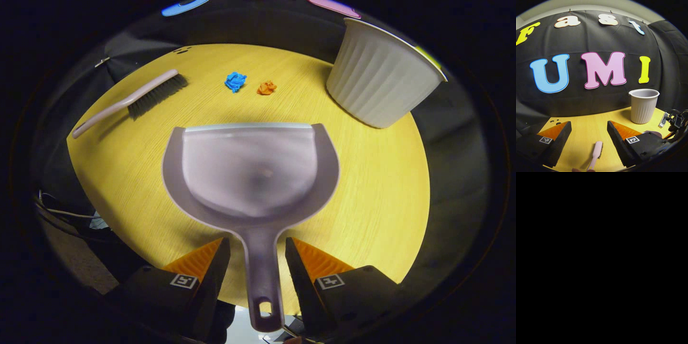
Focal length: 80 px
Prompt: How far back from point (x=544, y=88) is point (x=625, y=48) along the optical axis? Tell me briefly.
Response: Around 8.7 cm deeper.

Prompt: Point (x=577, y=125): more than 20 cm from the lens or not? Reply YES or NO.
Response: YES

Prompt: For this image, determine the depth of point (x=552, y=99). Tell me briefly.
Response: Roughly 45.3 cm.

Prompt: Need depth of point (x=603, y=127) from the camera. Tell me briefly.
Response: The camera is 47.7 cm from point (x=603, y=127).

